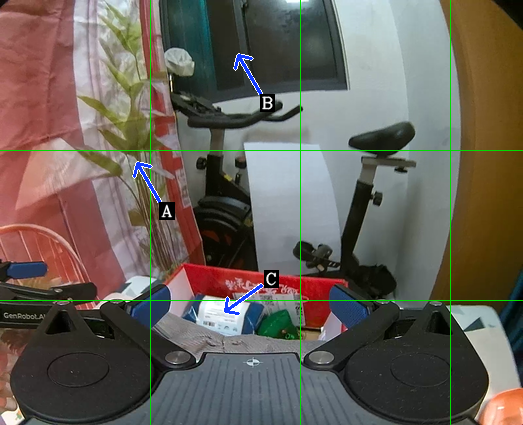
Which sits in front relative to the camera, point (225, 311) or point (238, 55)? point (225, 311)
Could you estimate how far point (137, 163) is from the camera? 663 mm
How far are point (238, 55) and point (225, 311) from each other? 1305 mm
